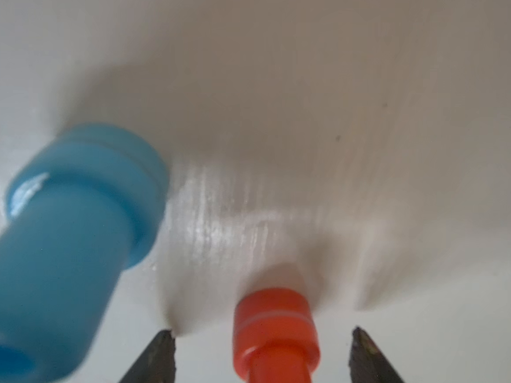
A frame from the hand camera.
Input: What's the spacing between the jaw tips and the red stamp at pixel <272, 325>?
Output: 20 mm.
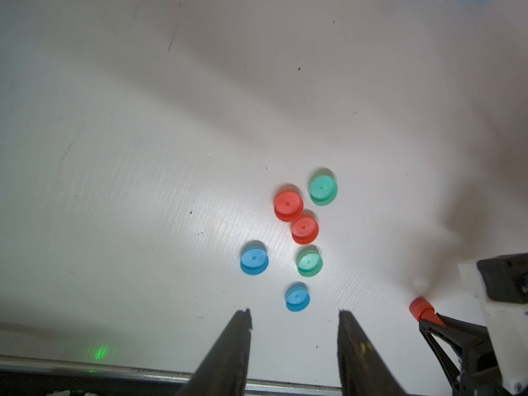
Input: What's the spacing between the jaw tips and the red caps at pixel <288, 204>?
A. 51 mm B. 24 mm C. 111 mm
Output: C
